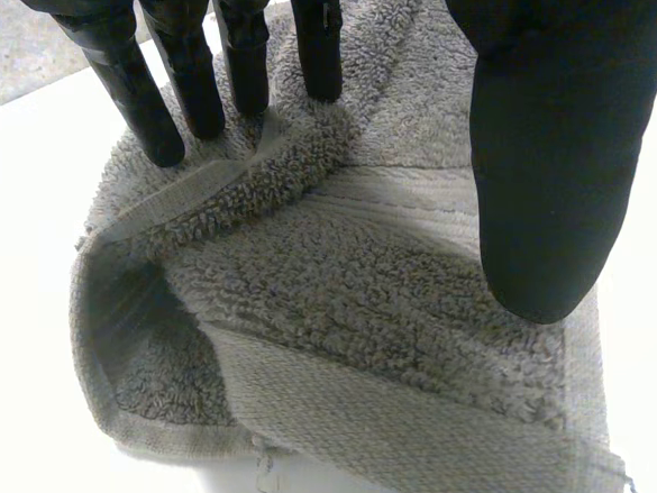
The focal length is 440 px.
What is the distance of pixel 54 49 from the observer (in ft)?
1.97

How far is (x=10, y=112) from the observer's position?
0.57 m

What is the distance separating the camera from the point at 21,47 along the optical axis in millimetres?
578

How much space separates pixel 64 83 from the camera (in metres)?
0.61

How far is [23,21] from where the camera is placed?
1.865ft

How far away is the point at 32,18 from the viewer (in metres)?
0.57

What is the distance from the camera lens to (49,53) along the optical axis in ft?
1.96

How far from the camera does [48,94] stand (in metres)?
0.59
